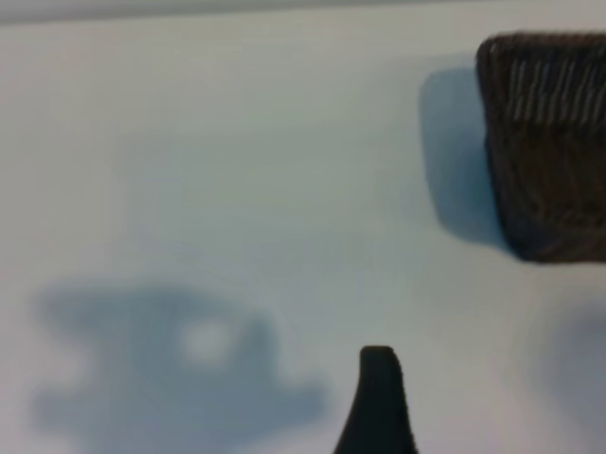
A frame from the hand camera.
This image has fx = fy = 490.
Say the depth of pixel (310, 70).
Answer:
54.2 cm
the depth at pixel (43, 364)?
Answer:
38.0 cm
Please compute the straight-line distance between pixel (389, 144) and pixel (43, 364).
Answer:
36.5 cm
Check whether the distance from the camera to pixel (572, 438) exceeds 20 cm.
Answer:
yep
